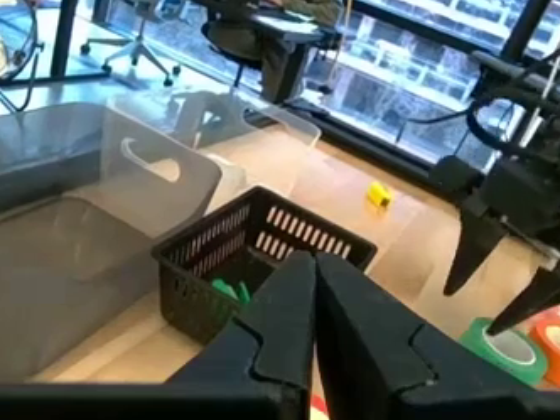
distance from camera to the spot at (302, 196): 61.7 centimetres
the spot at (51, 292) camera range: 27.4 centimetres
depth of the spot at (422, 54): 333.7 centimetres
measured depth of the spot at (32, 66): 274.1 centimetres
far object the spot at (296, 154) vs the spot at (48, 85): the spot at (48, 85)
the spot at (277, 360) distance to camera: 6.5 centimetres
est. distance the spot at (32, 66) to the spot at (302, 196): 260.0 centimetres
